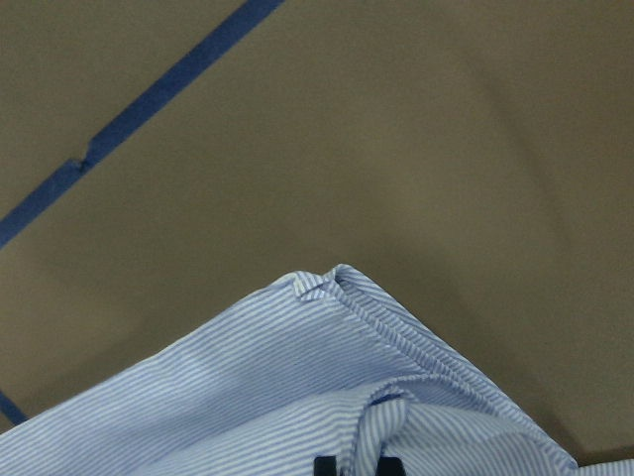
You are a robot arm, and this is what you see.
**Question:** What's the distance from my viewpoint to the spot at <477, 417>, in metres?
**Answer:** 0.196 m.

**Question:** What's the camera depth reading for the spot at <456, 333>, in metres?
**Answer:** 0.217 m.

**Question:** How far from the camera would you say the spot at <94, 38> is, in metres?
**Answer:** 0.197 m.

